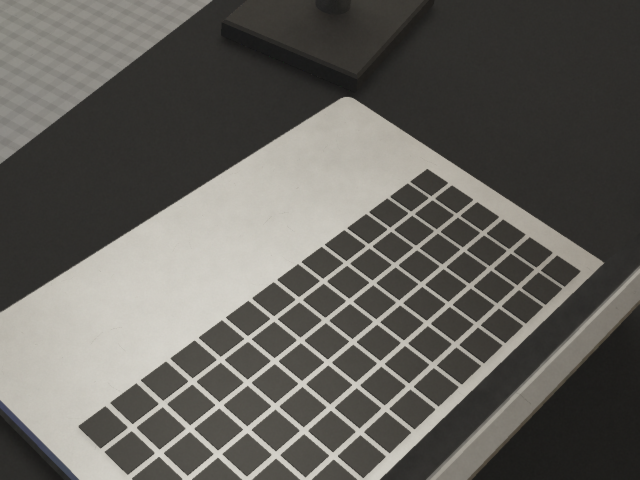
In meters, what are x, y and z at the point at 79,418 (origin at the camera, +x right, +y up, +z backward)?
(-0.113, -0.084, -0.485)

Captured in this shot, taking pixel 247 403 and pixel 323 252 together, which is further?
pixel 323 252

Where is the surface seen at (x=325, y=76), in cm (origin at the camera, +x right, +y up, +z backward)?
(0.4, 10.9, -69.0)

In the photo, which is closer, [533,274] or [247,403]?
[247,403]

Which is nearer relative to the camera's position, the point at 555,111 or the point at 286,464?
the point at 286,464

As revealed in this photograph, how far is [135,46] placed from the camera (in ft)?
6.82

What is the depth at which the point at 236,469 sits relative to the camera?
1.557ft

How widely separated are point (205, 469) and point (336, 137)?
0.24 metres

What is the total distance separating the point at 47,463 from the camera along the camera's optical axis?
1.576 feet

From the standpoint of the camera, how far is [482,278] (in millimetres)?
569

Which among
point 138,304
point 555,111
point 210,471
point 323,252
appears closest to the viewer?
point 210,471

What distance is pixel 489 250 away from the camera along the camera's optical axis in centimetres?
58.4

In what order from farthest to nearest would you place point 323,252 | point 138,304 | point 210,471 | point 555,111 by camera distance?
point 555,111, point 323,252, point 138,304, point 210,471

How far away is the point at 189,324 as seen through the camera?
0.53 m

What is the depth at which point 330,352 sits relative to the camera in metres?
0.52

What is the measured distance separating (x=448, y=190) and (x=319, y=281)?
109 millimetres

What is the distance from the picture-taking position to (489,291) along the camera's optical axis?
1.847ft

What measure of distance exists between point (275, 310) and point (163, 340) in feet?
0.20

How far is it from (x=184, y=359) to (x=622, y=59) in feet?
1.36

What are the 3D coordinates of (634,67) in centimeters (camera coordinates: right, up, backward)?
(22.5, 12.3, -74.0)

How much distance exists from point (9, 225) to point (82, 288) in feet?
0.24

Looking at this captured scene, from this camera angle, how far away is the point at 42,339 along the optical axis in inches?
20.21

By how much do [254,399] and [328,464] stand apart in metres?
0.05
